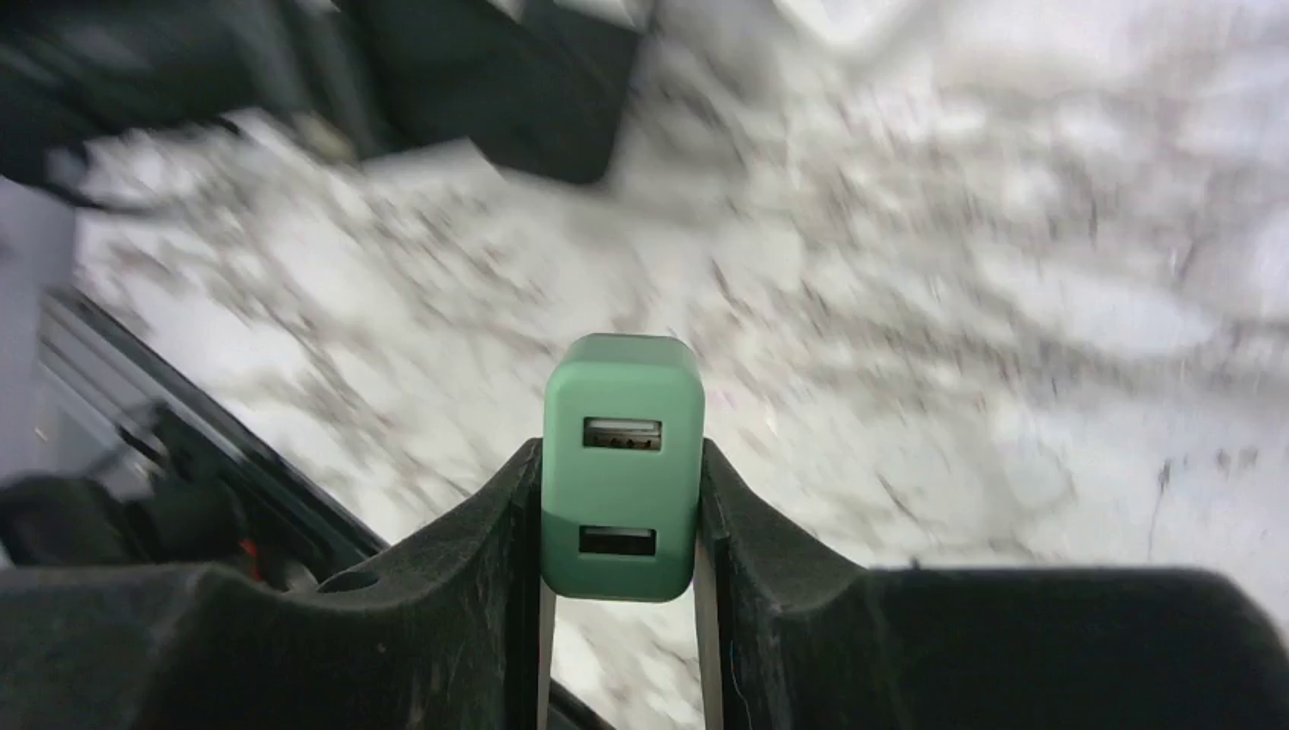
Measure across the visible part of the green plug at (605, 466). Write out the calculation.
Actual size ≈ 2.6 cm
Opposite edges: (542, 463), (700, 471)
Size in pixels = √((700 - 542)² + (471 - 463)²) = 158 px
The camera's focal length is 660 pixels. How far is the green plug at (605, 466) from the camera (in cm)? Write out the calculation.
Distance from the camera = focal length · actual size / size in pixels = 660 · 2.6 / 158 = 10.9 cm
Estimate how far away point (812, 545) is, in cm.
8.5
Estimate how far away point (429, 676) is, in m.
0.064
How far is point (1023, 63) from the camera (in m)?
0.239
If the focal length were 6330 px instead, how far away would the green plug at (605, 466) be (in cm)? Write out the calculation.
Distance from the camera = focal length · actual size / size in pixels = 6330 · 2.6 / 158 = 104.2 cm
